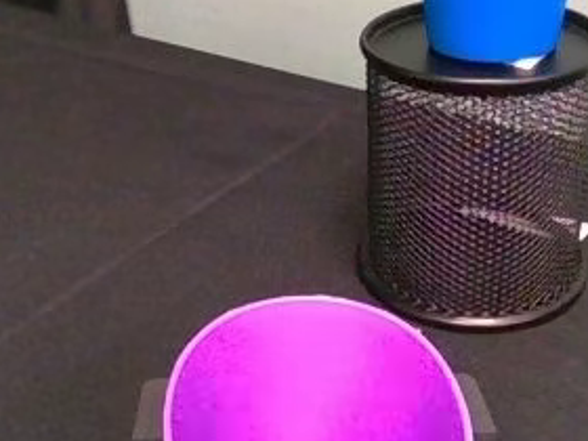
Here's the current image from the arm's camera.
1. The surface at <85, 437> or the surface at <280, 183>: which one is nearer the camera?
surface at <85, 437>
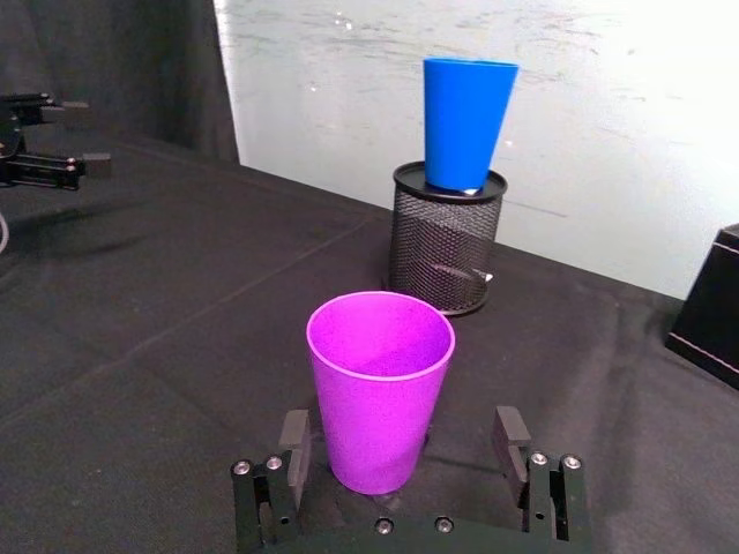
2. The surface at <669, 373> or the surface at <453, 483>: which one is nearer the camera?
surface at <453, 483>
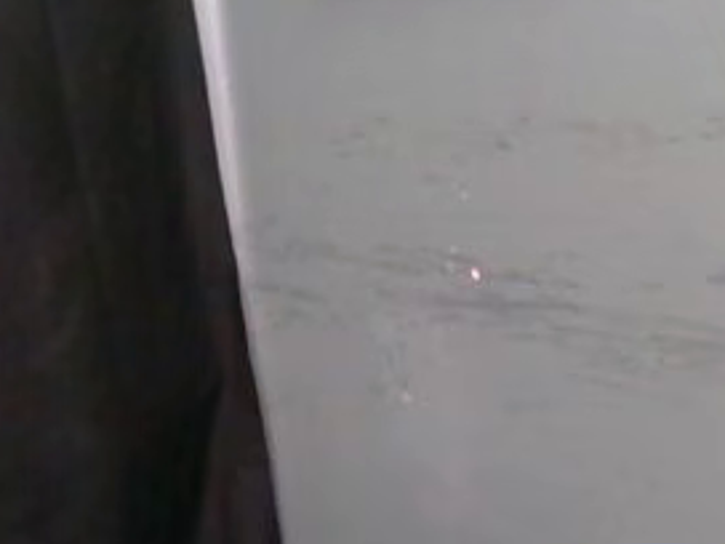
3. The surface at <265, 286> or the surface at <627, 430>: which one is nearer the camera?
surface at <627, 430>
